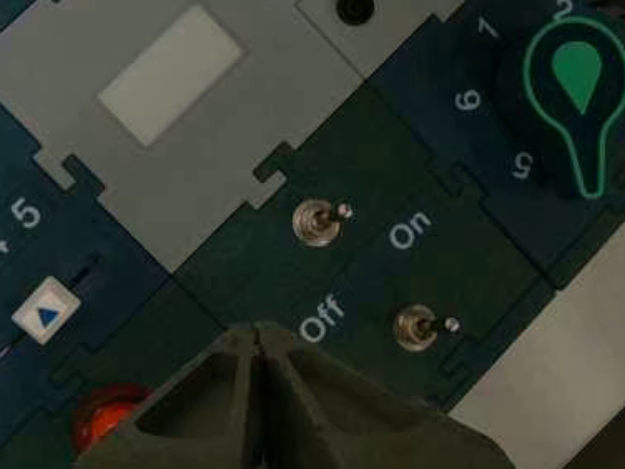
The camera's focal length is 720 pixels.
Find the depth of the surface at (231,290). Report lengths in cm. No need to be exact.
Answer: approx. 25cm
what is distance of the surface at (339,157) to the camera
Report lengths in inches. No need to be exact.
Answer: approx. 10in
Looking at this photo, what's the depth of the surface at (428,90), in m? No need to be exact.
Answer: approx. 0.27m
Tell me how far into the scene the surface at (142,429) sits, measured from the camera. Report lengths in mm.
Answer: approx. 89mm
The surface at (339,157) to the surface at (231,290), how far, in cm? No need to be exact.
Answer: approx. 6cm
